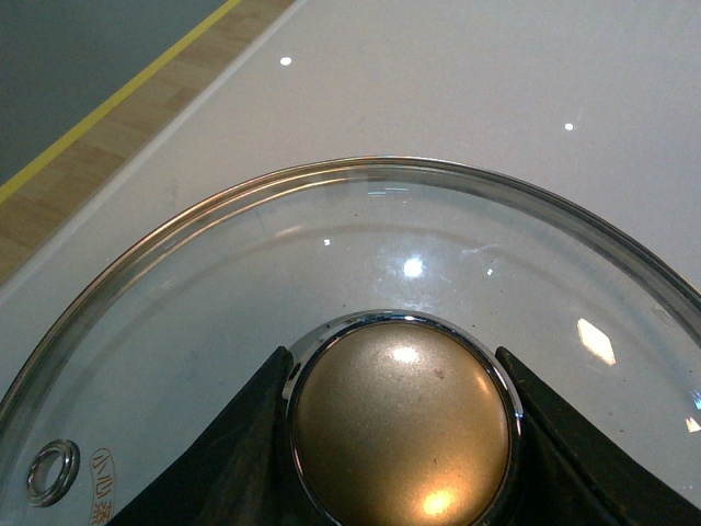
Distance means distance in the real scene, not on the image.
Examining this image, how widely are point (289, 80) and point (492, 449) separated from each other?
240 mm

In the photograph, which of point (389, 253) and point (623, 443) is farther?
point (389, 253)

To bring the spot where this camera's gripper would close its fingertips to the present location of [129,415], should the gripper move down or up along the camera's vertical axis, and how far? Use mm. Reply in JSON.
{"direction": "down", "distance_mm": 26}

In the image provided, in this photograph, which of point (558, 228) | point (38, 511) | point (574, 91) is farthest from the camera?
point (574, 91)

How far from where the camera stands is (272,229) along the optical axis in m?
0.176

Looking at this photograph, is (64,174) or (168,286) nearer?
(168,286)

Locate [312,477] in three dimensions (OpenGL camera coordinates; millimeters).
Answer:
(-6, -34, -71)

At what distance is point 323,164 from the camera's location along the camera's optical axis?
0.589 feet

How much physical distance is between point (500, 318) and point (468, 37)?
21.0 centimetres

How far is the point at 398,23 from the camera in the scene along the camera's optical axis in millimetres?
295

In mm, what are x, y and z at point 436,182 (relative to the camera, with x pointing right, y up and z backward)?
(36, 36, -181)

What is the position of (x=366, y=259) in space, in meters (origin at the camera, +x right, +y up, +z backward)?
(0.007, 0.004, -0.172)

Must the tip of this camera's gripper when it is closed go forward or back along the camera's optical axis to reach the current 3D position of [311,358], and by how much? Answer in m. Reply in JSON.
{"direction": "back", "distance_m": 0.019}

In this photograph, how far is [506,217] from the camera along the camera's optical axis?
17.5 cm

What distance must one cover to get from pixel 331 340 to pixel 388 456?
0.076 feet

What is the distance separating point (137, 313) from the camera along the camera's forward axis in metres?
0.157

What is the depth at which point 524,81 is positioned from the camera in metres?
0.252

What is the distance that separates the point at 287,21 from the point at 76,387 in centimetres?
26.7

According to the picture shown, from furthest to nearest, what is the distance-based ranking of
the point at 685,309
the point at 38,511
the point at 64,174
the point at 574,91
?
the point at 64,174, the point at 574,91, the point at 685,309, the point at 38,511

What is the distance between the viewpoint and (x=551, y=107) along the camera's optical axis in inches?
9.36

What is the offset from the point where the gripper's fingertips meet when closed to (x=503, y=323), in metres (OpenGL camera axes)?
(0.046, 0.002, -0.055)

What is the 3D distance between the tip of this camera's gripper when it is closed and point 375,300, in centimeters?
6.3

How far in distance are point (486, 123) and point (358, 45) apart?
0.106 m

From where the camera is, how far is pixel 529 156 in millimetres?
214

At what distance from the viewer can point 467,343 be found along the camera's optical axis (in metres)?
0.084

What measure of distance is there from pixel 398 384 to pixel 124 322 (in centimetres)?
11.6

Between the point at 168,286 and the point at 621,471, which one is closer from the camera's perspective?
the point at 621,471
